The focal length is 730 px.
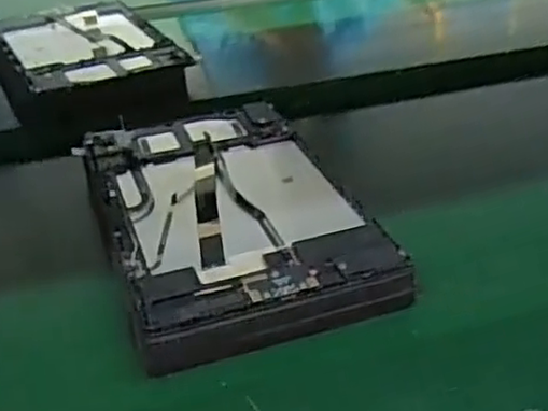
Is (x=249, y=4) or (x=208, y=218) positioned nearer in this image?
(x=208, y=218)

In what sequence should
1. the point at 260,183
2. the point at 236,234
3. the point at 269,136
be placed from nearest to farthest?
the point at 236,234
the point at 260,183
the point at 269,136

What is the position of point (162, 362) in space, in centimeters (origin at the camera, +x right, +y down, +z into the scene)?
(-5.6, 7.8, 36.6)

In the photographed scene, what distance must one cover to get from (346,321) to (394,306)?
2.9 centimetres

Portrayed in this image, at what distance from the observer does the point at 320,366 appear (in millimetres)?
370

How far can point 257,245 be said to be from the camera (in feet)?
1.40

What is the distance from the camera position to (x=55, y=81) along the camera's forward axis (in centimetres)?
65.8

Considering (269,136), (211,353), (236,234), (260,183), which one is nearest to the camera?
(211,353)

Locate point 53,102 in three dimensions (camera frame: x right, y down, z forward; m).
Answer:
(-0.196, -0.091, 0.651)

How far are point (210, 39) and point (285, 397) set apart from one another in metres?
1.09

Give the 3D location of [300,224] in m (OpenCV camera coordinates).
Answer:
(0.016, 0.011, 0.447)

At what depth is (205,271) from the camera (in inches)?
15.94

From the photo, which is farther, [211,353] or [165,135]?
[165,135]

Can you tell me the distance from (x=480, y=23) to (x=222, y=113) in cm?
145.3

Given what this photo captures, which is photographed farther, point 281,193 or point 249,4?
point 249,4

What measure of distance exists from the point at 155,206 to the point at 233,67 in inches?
38.01

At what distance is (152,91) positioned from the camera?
692mm

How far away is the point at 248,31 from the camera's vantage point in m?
1.39

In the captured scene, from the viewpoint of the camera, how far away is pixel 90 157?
1.743 feet

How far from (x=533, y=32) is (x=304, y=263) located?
1.57 metres

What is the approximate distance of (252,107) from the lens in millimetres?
590

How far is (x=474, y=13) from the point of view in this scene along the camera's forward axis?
74.07 inches

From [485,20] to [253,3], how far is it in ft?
2.52
